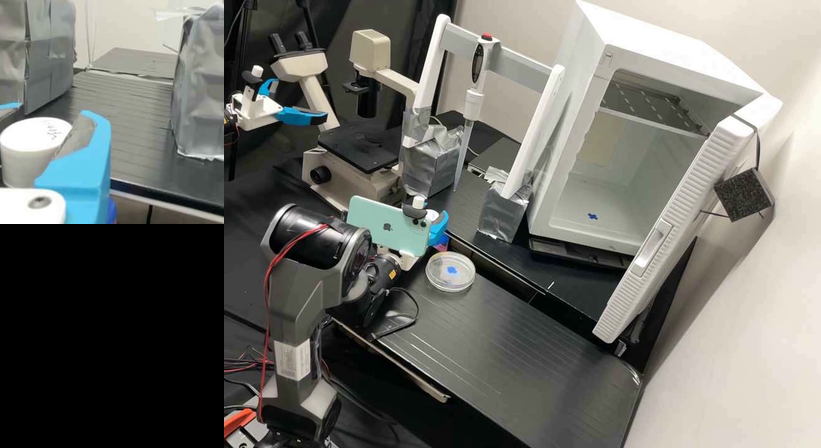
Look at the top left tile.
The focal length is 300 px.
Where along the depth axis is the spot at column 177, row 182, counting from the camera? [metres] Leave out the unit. 0.214
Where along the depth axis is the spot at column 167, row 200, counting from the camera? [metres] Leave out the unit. 0.204
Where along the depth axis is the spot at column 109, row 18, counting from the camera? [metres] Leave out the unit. 1.095
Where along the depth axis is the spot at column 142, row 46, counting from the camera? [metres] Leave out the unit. 1.089
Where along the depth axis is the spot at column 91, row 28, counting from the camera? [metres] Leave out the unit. 1.126
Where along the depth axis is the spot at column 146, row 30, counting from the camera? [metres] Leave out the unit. 1.065
